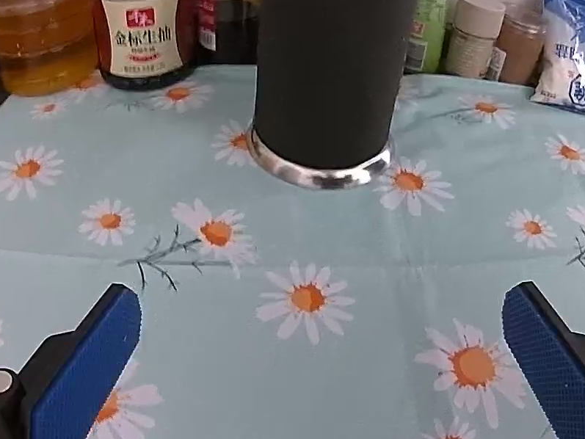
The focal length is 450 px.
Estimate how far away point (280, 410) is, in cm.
20.2
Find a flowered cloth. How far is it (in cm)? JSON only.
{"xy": [324, 431], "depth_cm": 19.5}
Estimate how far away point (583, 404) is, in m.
0.068
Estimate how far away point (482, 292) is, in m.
0.270
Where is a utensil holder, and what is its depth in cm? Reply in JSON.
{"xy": [336, 20], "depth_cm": 25.9}
